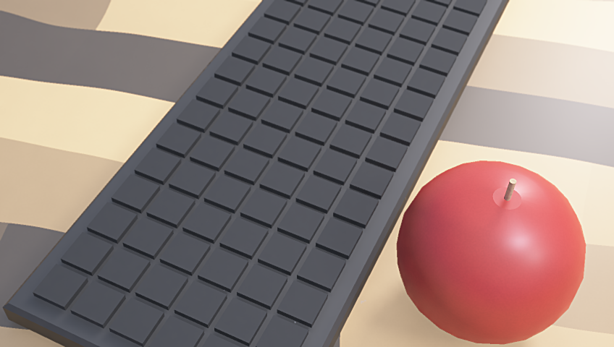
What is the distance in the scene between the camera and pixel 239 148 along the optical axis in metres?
0.396

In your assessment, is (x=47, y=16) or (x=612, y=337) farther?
(x=47, y=16)

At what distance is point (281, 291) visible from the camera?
13.48 inches

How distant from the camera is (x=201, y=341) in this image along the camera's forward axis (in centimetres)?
32.6

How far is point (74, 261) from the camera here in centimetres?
34.6

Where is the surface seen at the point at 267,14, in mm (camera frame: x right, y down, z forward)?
(-23, -91, 460)

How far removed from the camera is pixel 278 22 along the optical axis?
45.6 centimetres

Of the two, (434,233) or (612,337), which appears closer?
(434,233)

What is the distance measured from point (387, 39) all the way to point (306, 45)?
4.5 centimetres

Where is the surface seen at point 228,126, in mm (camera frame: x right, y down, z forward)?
(-39, -24, 401)

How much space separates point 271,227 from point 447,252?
0.302 ft

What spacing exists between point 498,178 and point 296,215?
0.316ft

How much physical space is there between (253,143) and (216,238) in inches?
2.28

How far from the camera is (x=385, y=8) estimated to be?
46.8cm

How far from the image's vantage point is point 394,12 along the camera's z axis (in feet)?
1.535

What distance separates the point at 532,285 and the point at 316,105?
15.9 cm

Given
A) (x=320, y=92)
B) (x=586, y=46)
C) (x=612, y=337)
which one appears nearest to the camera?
(x=612, y=337)

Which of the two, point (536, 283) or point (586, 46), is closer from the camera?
point (536, 283)

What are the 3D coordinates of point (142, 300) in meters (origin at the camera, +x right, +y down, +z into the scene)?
(-0.069, 0.053, 0.338)

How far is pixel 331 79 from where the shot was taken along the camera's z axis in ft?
1.396

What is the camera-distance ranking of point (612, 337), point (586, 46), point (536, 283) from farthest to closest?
point (586, 46), point (612, 337), point (536, 283)

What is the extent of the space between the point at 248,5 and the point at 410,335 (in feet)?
0.786

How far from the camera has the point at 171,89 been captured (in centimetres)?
44.2
